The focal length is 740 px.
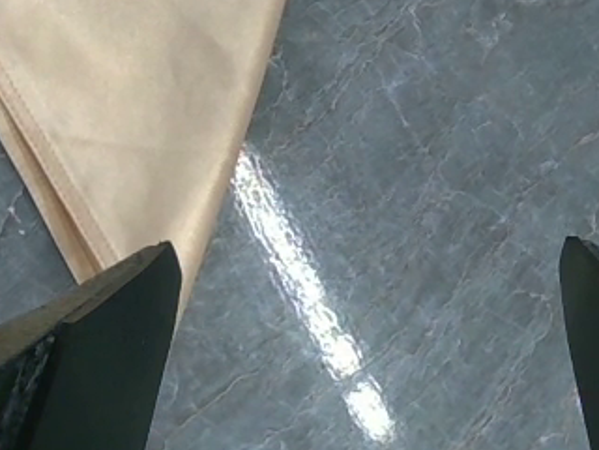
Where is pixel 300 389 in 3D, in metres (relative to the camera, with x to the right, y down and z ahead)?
(0.001, 0.076, 0.353)

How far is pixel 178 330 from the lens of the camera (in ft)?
1.084

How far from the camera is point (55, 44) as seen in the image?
303mm

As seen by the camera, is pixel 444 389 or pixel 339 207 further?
pixel 444 389

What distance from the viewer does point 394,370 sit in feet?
1.215

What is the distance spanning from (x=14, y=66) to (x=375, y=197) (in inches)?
6.69

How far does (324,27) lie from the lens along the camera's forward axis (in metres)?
0.346

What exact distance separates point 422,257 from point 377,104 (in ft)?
0.266

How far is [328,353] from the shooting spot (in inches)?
14.05

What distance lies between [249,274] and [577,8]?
0.786 ft

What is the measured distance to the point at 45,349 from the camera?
0.318ft

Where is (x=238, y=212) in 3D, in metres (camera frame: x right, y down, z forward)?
(-0.027, -0.006, 0.337)

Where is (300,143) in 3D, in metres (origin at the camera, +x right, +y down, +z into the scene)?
(0.001, -0.038, 0.345)

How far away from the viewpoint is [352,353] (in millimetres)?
361

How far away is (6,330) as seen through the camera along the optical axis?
0.342 feet

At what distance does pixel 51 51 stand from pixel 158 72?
0.140ft

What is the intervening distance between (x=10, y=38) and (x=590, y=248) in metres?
0.249

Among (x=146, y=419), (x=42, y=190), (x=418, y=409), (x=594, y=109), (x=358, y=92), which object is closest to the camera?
(x=146, y=419)

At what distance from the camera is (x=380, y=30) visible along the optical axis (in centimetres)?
35.6

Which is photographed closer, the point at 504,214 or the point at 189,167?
the point at 189,167

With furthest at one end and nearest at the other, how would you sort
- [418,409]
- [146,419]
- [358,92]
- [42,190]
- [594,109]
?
[594,109] → [418,409] → [358,92] → [42,190] → [146,419]

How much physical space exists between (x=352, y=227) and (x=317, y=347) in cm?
5.9

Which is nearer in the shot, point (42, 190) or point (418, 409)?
point (42, 190)
